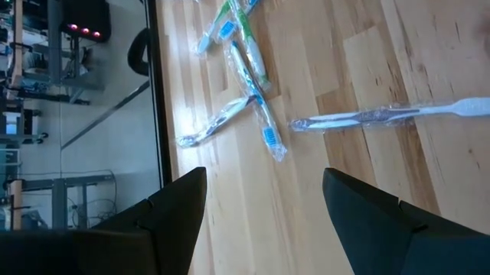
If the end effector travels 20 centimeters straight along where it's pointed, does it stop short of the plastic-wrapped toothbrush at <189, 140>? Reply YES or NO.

YES.

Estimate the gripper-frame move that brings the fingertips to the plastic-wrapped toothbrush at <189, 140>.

Left 11.2 centimeters, then down 9.6 centimeters, then forward 31.5 centimeters.

